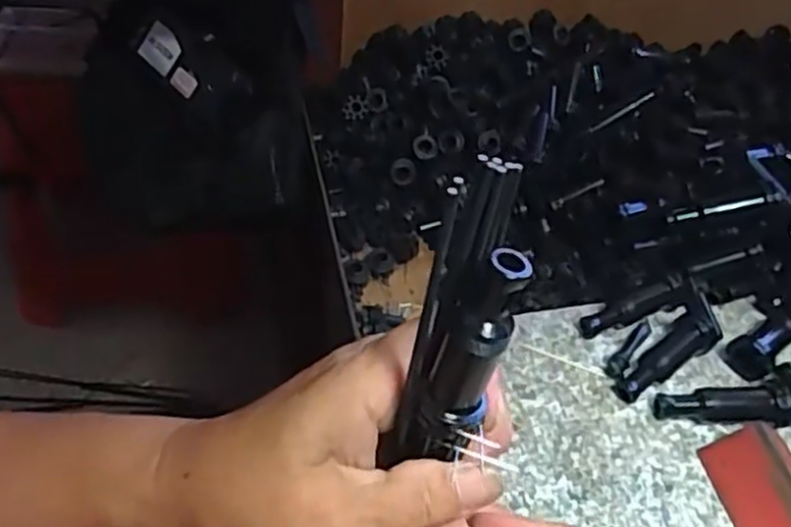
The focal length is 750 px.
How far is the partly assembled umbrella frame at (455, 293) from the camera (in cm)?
23.0
